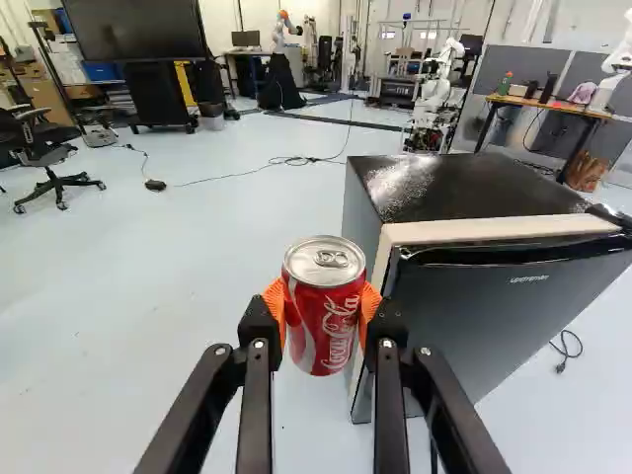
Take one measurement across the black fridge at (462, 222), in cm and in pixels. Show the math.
Real size ≈ 56.5 cm
Opposite edges: (399, 156), (562, 327)
Size in pixels = √((562 − 399)² + (327 − 156)²) = 236 px
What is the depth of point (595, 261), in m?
0.394
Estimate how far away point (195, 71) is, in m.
3.688
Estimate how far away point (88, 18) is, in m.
2.614
